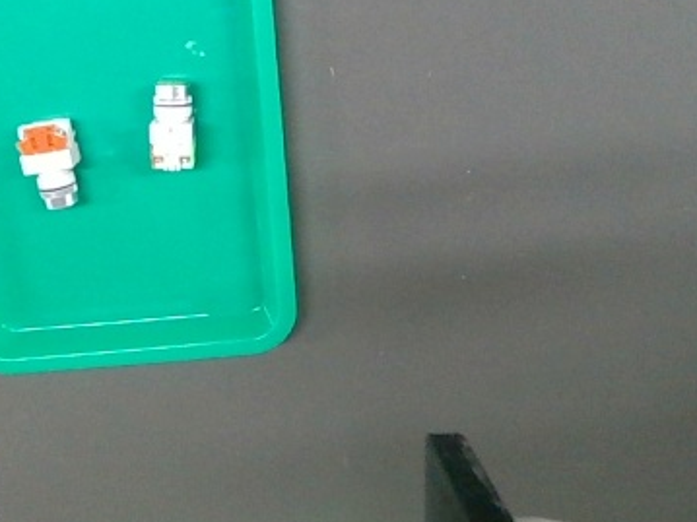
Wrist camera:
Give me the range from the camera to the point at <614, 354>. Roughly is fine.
66 cm.
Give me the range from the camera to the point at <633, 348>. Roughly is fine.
66 cm.
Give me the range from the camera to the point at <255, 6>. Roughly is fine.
50 cm.
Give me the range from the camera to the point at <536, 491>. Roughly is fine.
70 cm.
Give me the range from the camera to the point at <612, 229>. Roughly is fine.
62 cm.
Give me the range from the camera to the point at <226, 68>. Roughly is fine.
54 cm.
